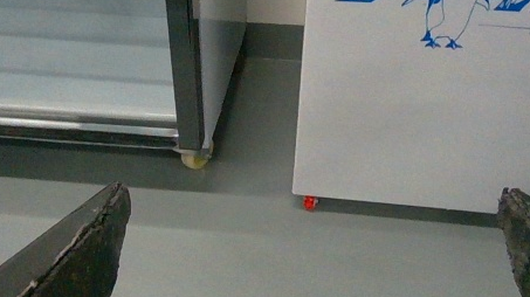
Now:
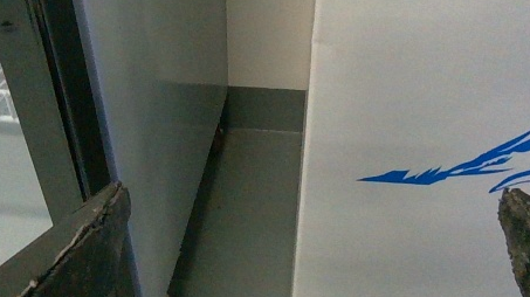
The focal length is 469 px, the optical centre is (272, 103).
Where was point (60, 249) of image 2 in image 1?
on the gripper
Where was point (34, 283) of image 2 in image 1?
on the gripper
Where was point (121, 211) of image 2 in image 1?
on the gripper
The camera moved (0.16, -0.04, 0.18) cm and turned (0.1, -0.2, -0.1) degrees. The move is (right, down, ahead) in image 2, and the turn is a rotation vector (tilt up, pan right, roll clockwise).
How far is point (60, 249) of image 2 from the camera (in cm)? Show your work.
In image 1: it moves with the camera, so can't triangulate
Estimated depth: about 7.5 cm
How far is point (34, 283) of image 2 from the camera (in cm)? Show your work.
In image 1: it moves with the camera, so can't triangulate
Estimated depth: about 6.8 cm
